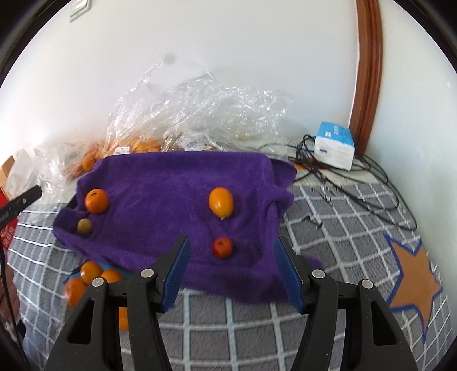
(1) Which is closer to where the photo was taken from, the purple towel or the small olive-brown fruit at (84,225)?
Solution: small olive-brown fruit
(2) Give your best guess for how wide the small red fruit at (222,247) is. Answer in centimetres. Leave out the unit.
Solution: 2.2
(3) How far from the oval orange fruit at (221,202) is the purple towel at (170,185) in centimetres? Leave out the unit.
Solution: 10.9
